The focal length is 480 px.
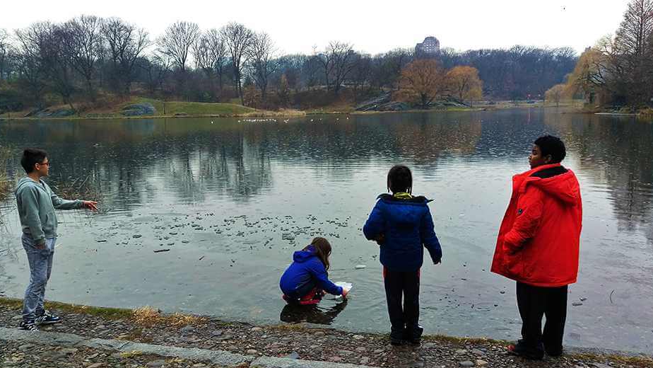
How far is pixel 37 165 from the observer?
567 centimetres

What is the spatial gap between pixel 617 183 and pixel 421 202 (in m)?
14.0

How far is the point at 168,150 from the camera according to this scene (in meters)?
29.3

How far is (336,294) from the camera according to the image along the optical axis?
716cm

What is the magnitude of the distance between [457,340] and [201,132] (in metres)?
41.9

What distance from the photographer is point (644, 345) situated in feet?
18.9

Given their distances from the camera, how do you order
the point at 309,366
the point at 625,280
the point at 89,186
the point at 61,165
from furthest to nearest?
the point at 61,165
the point at 89,186
the point at 625,280
the point at 309,366

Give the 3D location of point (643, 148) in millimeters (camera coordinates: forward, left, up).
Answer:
(24390, -15982, 1763)

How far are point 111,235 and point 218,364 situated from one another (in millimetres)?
7811

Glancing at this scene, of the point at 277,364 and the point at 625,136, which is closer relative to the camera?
the point at 277,364

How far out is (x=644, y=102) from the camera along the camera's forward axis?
57.6 meters

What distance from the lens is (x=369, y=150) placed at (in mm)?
27307

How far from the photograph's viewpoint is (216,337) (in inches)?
218

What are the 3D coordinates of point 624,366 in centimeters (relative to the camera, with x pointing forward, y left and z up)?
(470, -290, -177)

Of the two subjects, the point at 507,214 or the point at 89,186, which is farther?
the point at 89,186

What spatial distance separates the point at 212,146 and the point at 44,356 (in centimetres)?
2743

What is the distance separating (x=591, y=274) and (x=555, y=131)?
32.7m

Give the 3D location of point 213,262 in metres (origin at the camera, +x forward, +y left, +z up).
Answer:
(9.15, 2.16, -1.50)

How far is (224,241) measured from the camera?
1051cm

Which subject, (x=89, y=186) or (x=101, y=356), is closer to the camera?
(x=101, y=356)

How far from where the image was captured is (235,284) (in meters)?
8.02

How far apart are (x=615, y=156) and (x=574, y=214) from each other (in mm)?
20985

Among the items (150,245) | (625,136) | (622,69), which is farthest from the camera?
(622,69)
